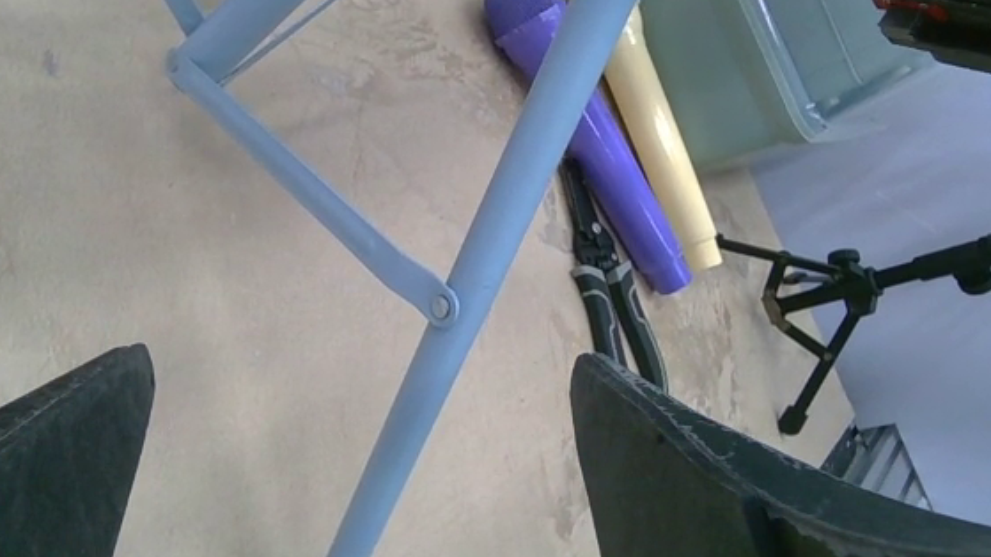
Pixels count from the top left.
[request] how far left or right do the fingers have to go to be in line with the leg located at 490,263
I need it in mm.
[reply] right by 31mm
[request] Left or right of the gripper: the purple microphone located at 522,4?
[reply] right
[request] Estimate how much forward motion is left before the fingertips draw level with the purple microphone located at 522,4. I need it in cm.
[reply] 34cm
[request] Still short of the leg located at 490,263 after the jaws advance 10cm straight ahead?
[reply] no
